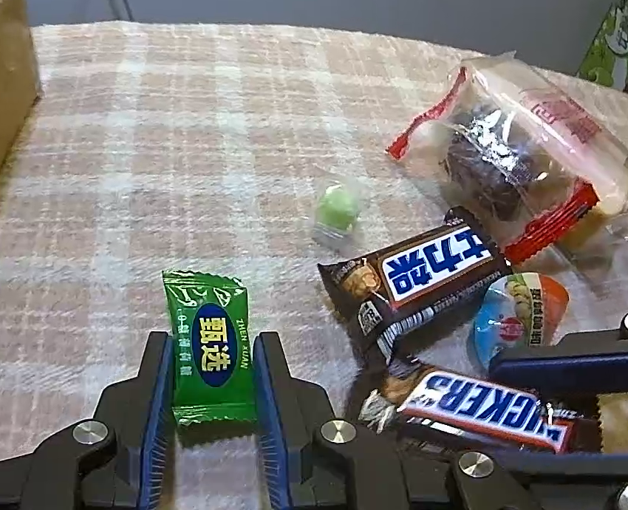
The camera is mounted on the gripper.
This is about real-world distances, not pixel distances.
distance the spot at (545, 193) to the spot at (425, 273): 70 mm
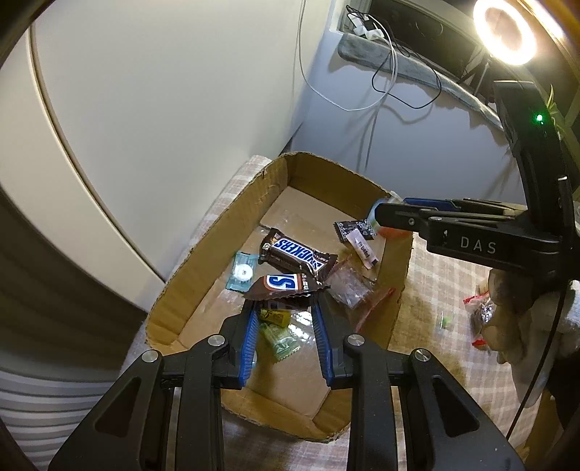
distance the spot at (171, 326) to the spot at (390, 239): 264 mm
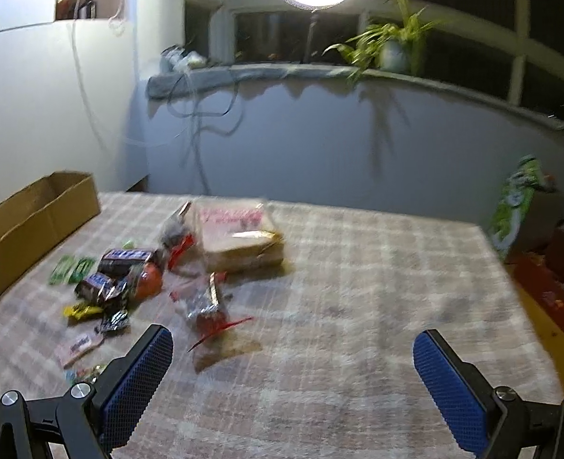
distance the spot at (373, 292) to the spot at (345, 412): 128 mm
